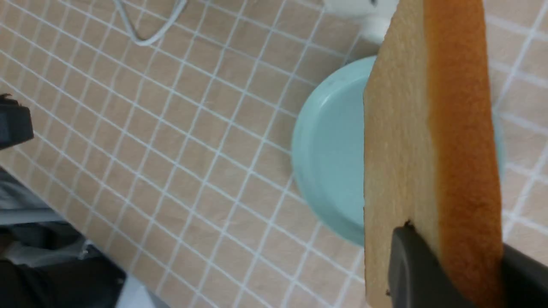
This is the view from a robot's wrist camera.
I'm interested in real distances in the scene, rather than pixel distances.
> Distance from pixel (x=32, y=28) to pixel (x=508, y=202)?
74.8 centimeters.
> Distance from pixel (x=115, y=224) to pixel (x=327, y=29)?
37.4 centimeters.
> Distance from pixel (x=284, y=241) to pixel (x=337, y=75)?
18.1 centimeters.
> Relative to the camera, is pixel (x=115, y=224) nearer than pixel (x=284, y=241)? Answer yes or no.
No.
